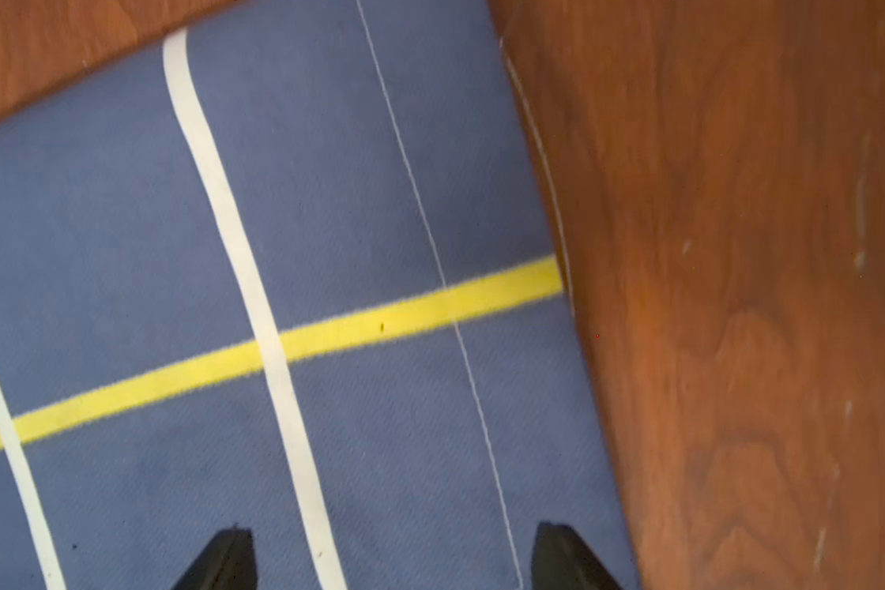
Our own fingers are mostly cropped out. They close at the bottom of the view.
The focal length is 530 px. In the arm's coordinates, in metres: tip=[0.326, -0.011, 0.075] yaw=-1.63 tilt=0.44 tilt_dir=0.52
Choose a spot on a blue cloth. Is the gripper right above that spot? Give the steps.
Blue cloth: pixel (72, 212)
Where the gripper would land: (461, 419)
Offset right in the image ≈ -0.137 m
Offset up in the image ≈ 0.057 m
Image right, in the arm's axes = (cos(yaw), sin(yaw)) = (cos(-1.63), sin(-1.63)) = (-0.059, -0.998)
Image up, in the arm's axes = (-sin(yaw), cos(yaw)) = (0.998, -0.059)
Move = offset right × image right + offset up × image up = -0.137 × (-0.059, -0.998) + 0.057 × (0.998, -0.059) = (0.065, 0.133) m
Target = tip + move = (0.326, -0.011) + (0.065, 0.133) = (0.391, 0.122) m
Length of the move = √(0.065² + 0.133²) = 0.148 m
Lined up (within 0.02 m)? 0.148 ≥ 0.02, so no
